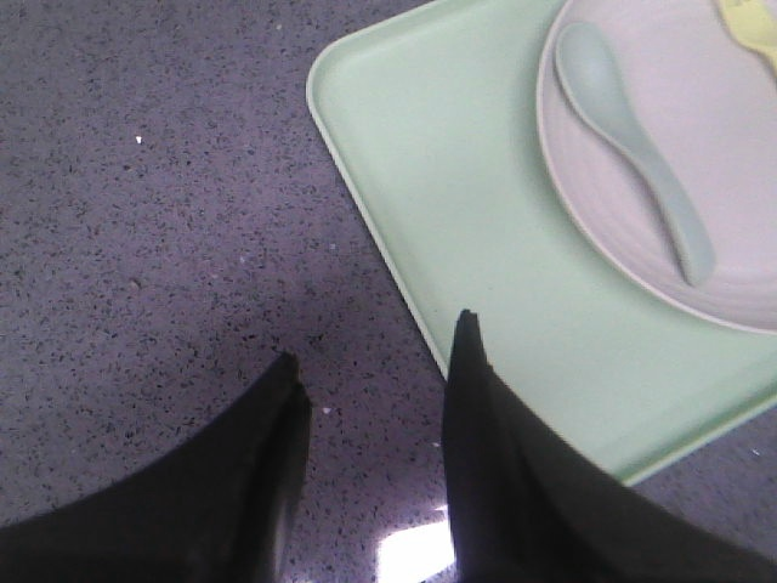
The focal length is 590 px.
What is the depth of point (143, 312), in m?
0.292
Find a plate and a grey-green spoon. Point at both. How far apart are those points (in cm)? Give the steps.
Plate: pixel (702, 94), depth ≈ 33.2 cm
Grey-green spoon: pixel (586, 66), depth ≈ 32.9 cm
Offset across the image ≈ 6.6 cm
Depth offset = 33.2 − 32.9 = 0.3 cm
Total distance = √(offset across the image² + depth offset²) = √(6.6² + 0.3²) = 6.6 cm
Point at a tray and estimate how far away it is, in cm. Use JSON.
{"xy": [421, 97], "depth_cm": 32.5}
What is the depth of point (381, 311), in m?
0.296
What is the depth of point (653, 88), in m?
0.331
